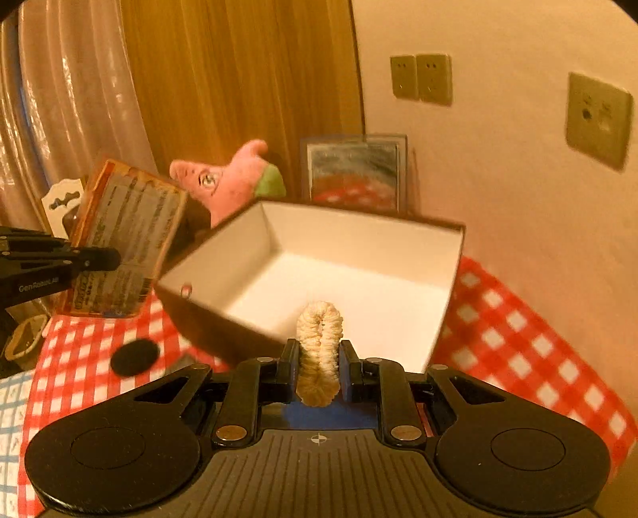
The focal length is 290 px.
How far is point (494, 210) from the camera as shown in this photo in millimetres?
391

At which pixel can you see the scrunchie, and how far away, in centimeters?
(319, 351), 13.2 centimeters

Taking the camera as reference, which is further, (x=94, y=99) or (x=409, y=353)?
(x=94, y=99)

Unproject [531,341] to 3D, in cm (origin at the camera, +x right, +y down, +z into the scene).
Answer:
(28.2, 8.7, 31.7)

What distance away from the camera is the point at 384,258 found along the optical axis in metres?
0.438

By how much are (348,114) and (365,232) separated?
390 mm

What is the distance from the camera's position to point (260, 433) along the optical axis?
2.30 inches

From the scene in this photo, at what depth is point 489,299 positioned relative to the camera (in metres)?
0.389

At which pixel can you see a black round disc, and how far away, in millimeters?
(134, 357), 384 millimeters

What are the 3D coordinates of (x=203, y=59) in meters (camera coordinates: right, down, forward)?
(-0.233, -0.441, 0.456)

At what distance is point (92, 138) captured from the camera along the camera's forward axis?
0.992 meters

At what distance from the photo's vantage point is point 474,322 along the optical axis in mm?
362

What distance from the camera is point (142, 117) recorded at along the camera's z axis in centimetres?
47.6

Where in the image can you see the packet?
(124, 239)

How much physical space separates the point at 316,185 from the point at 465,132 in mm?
313

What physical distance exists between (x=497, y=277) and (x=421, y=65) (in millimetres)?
381

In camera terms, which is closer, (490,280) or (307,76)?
(490,280)

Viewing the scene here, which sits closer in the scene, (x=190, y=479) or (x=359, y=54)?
(x=190, y=479)

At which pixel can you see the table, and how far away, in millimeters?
(518, 319), 348 millimeters

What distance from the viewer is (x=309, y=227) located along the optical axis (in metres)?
0.476

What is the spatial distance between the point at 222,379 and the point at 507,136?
1.407ft
